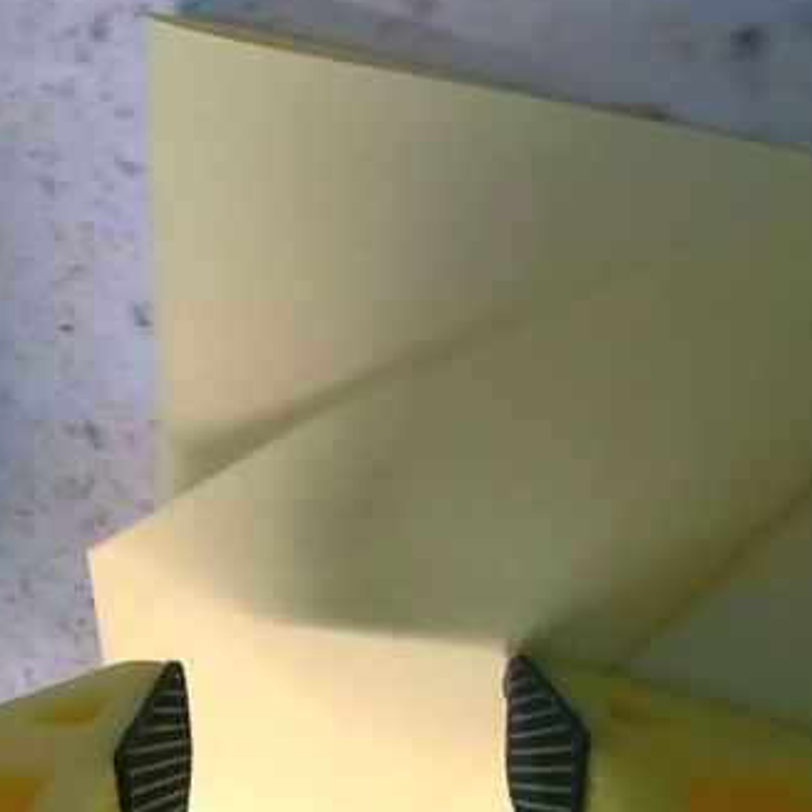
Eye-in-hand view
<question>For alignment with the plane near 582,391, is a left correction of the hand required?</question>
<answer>no</answer>
